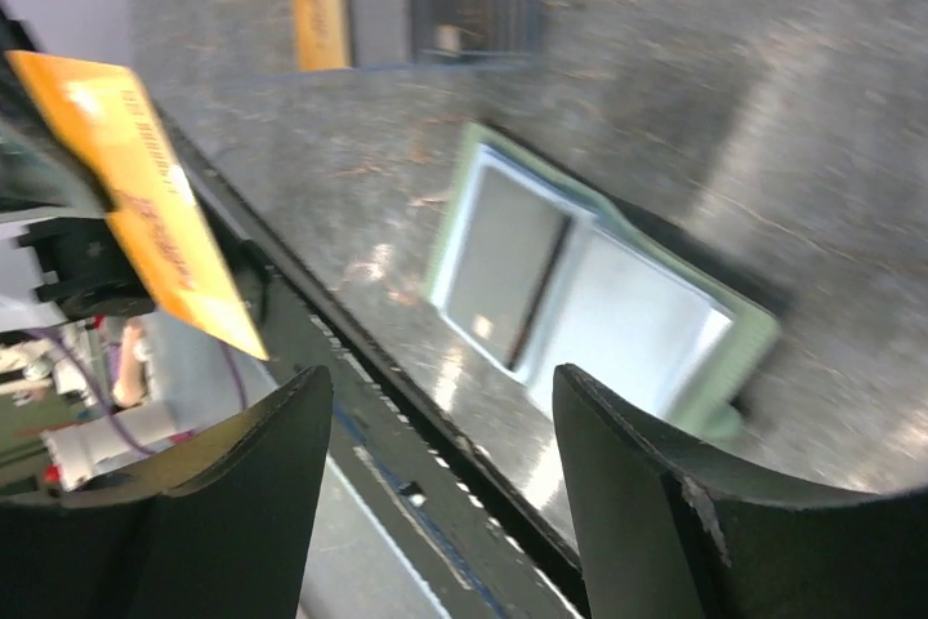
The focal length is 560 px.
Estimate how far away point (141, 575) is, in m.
0.06
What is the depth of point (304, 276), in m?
0.44
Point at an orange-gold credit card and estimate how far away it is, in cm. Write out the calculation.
Location: (90, 99)
Endpoints: (66, 58), (242, 350)
Apparent size = sqrt((242 - 66)^2 + (350 - 58)^2) = 341 px
Physical size ≈ 8.4 cm
Depth = focal length * physical size / apparent size = 560 * 8.4 / 341 = 13.8 cm
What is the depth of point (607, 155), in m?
0.22
